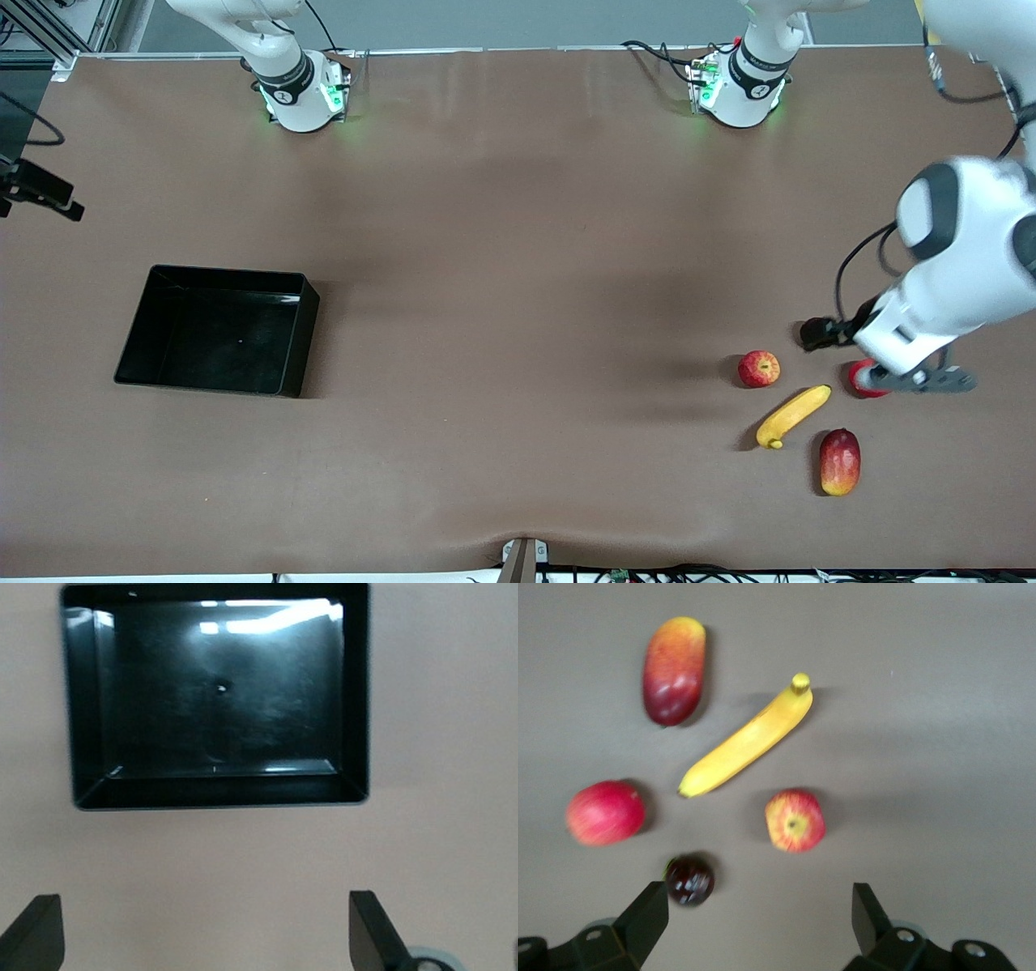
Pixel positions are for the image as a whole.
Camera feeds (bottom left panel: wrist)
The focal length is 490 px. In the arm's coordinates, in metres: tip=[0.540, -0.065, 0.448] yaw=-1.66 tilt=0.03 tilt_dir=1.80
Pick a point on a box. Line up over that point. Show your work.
Box: at (78, 702)
Going straight down, the gripper lands at: (234, 725)
Error right in the picture ≈ -0.172 m
Error up in the picture ≈ 0.037 m
Picture right, in the arm's axes = (cos(yaw), sin(yaw)) = (cos(-1.66), sin(-1.66)) = (-0.089, -0.996)
Picture up, in the arm's axes = (-sin(yaw), cos(yaw)) = (0.996, -0.089)
Move = error right · picture right + error up · picture up = -0.172 · (-0.089, -0.996) + 0.037 · (0.996, -0.089) = (0.052, 0.168) m
New position = tip + move = (0.540, -0.065) + (0.052, 0.168) = (0.592, 0.103) m
Length of the move = √(0.052² + 0.168²) = 0.176 m
Lined up already (within 0.02 m)? 0.176 ≥ 0.02, so no
